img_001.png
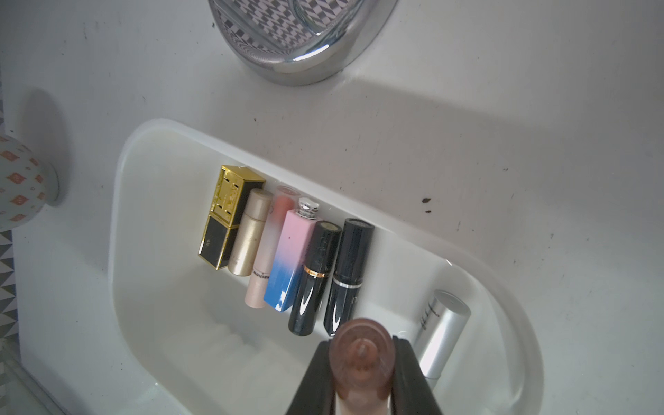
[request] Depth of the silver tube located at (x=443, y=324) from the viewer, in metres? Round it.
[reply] 0.14 meters
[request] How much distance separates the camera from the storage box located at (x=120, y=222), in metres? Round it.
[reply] 0.16 meters
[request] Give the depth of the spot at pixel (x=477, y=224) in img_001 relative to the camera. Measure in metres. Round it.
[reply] 0.14 meters
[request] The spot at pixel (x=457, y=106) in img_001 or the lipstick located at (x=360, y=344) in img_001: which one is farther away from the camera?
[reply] the spot at pixel (x=457, y=106) in img_001
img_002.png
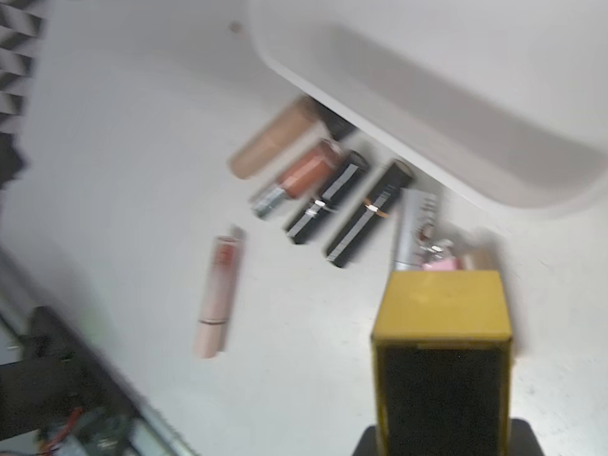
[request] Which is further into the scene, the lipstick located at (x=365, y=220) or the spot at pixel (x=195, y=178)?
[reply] the spot at pixel (x=195, y=178)
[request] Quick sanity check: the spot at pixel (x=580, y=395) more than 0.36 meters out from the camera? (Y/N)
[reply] N
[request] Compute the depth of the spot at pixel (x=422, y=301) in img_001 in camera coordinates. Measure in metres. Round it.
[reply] 0.16 meters
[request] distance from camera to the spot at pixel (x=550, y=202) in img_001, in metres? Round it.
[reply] 0.13 meters
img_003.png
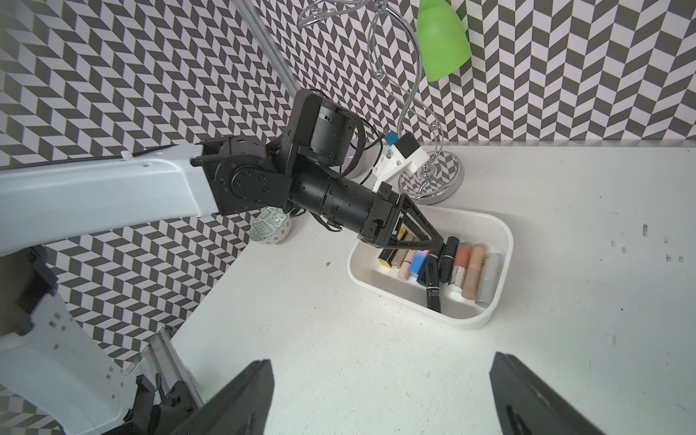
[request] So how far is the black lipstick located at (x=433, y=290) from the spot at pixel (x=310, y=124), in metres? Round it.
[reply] 0.28 meters
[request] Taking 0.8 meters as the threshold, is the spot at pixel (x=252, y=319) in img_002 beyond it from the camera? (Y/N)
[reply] N
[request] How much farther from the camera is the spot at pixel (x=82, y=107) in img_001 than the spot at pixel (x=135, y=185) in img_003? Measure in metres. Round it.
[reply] 0.05 meters
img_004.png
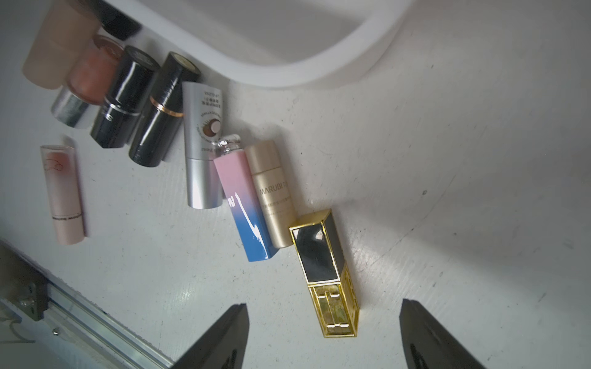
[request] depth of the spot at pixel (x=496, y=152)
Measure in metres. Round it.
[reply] 0.11 meters
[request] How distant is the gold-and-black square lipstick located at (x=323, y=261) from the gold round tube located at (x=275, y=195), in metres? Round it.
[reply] 0.05 meters
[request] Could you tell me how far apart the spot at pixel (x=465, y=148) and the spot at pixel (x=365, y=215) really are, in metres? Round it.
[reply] 0.06 meters
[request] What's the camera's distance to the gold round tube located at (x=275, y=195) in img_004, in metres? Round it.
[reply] 0.13 meters
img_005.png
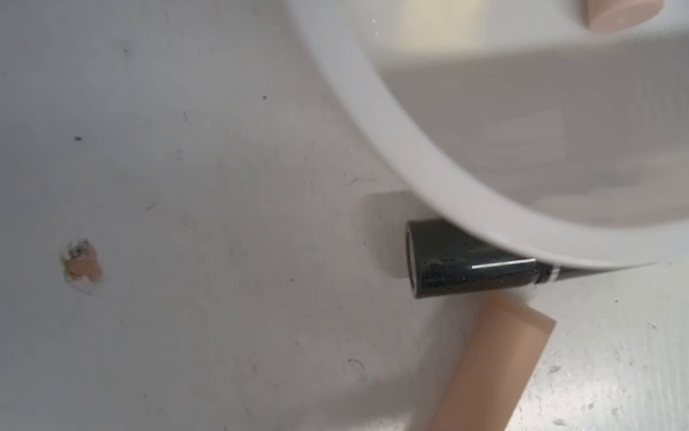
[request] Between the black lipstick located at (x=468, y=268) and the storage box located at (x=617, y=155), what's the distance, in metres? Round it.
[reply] 0.07 meters
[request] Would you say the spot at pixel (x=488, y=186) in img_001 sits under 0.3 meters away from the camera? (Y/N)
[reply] Y
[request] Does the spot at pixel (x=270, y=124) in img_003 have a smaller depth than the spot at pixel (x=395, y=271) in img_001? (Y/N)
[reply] N
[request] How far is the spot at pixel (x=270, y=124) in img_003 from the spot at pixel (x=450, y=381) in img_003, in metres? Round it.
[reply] 0.75 meters
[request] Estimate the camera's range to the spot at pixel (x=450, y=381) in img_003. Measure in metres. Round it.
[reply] 0.32 meters
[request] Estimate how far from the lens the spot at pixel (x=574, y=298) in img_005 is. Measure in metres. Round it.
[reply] 0.12 meters
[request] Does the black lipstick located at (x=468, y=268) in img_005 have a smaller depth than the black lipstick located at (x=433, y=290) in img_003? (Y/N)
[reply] Y
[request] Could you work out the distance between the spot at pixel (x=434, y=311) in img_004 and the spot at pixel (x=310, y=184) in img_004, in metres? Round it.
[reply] 0.11 meters
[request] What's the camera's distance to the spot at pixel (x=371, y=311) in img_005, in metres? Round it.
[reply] 0.13 meters
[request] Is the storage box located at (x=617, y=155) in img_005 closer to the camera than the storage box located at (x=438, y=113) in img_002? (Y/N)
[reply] Y
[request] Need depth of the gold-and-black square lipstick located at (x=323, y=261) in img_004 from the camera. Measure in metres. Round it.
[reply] 0.13 meters
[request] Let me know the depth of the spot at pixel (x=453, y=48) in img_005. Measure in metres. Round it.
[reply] 0.12 meters
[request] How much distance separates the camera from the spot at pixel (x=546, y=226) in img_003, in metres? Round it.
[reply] 0.39 meters
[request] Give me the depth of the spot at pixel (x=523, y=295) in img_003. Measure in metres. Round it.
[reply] 0.34 meters
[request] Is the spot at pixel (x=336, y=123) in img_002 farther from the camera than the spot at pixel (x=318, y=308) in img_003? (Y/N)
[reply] N
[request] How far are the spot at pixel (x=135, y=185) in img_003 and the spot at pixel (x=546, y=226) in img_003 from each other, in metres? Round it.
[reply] 0.52 meters
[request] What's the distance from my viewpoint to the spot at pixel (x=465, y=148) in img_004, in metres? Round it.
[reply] 0.11 meters
